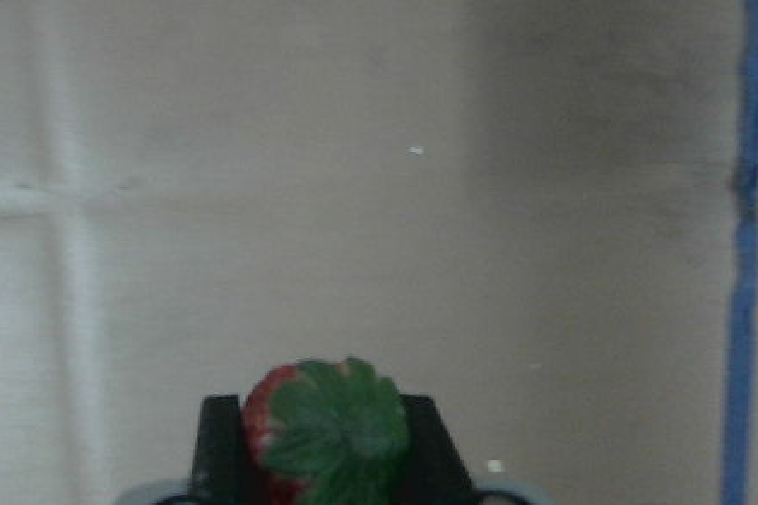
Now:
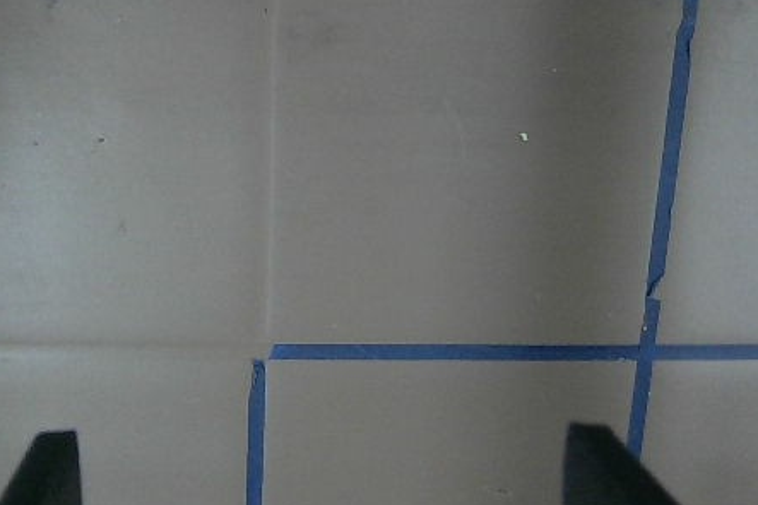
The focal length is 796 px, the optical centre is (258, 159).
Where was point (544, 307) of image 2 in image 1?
out of view
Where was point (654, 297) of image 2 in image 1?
out of view
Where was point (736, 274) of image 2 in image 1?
out of view
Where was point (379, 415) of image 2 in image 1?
out of view
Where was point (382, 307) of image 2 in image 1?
out of view
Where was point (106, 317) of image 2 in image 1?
out of view
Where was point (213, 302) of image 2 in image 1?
out of view
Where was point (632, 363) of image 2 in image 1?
out of view
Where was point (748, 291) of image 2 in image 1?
out of view
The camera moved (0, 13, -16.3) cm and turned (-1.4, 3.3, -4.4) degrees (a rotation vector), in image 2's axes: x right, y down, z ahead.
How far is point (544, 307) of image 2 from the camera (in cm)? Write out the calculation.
Same point in image 1: out of view, so can't triangulate
Estimated depth ~ 48.1 cm
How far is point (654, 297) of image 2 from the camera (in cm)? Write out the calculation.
Same point in image 1: out of view, so can't triangulate
Estimated depth ~ 48.2 cm
